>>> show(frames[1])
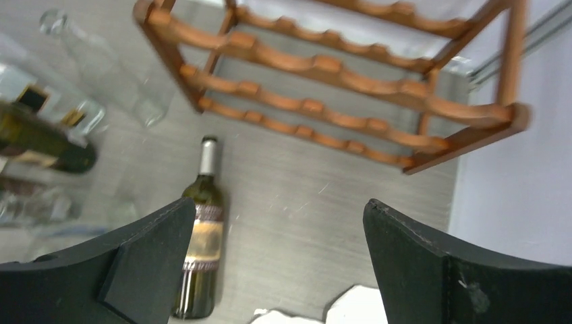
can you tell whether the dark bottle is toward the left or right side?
left
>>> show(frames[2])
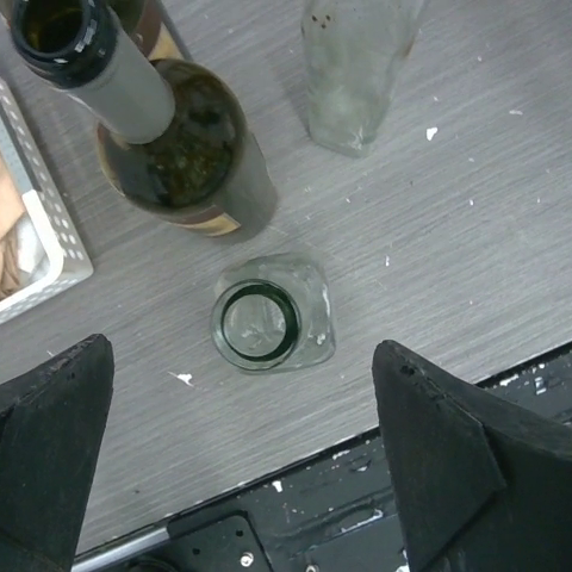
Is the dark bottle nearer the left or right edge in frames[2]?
left
